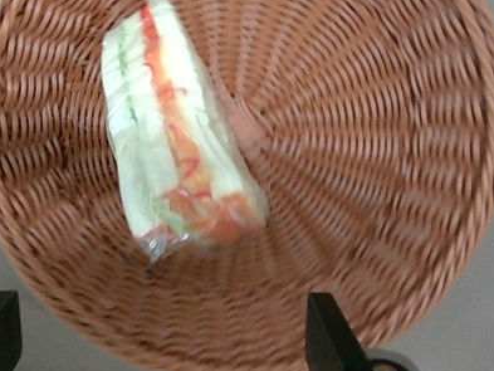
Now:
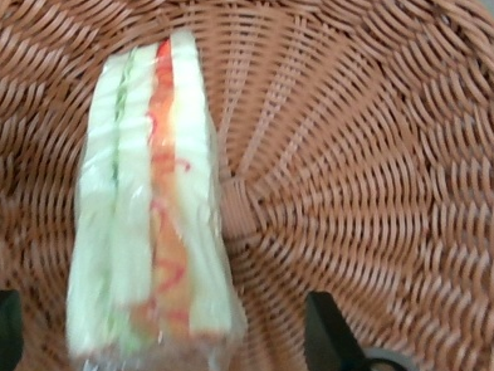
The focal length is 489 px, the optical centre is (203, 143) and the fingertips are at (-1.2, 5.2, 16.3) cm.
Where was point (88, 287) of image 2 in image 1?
[134, 191]
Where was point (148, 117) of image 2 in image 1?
[146, 66]
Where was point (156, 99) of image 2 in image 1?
[149, 51]
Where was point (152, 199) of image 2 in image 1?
[163, 119]
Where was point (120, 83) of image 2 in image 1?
[119, 50]
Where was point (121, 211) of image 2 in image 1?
[143, 134]
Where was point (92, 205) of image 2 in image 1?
[122, 139]
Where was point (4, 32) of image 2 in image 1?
[18, 39]
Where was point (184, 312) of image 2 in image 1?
[206, 186]
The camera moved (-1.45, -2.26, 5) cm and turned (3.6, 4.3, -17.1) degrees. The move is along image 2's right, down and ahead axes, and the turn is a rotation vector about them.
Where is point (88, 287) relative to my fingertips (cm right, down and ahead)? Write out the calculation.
In image 1: (134, 191)
Lens distortion: small
Without the rotation = (134, 191) rotated by (-3.6, -4.3, 17.1) degrees = (80, 194)
Shift in y = 194 - 287 = -93 px
Pixels from centre = 194 - 143 = 51 px
Depth = (focal length × move down - pixels from centre × move ahead) / shift = (489 × (-2.26) - 51 × 5) / (-93) = (-1105.14 - 255) / (-93) = -1360.14 / (-93) = 14.6 cm
Right of the camera = (x - centre x) × depth / focal length = (88 - 203) × 14.6 / 489 = -3.4 cm
Down from the camera = (y - centre y) × depth / focal length = (287 - 143) × 14.6 / 489 = 4.3 cm
Offset = (right, down, depth) - fingertips = (-3.4, 4.3, 14.6) - (-1.2, 5.2, 16.3) = (-2.2, -0.9, -1.7) cm
Is that point where the fingertips would close? maybe
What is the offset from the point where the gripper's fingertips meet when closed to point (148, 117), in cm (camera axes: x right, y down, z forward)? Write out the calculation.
In image 1: (146, 66)
Lens distortion: small
Without the rotation = (146, 66) rotated by (-3.6, -4.3, 17.1) degrees = (130, 77)
Shift in y = 77 - 117 = -40 px
Pixels from centre = 77 - 143 = -66 px
Depth = (focal length × move down - pixels from centre × move ahead) / shift = (489 × (-2.26) - (-66) × 5) / (-40) = (-1105.14 - (-330)) / (-40) = -775.14 / (-40) = 19.4 cm
Right of the camera = (x - centre x) × depth / focal length = (148 - 203) × 19.4 / 489 = -2.2 cm
Down from the camera = (y - centre y) × depth / focal length = (117 - 143) × 19.4 / 489 = -1.0 cm
Offset = (right, down, depth) - fingertips = (-2.2, -1.0, 19.4) - (-1.2, 5.2, 16.3) = (-1.0, -6.2, 3.1) cm
Is that point where the fingertips would close? no
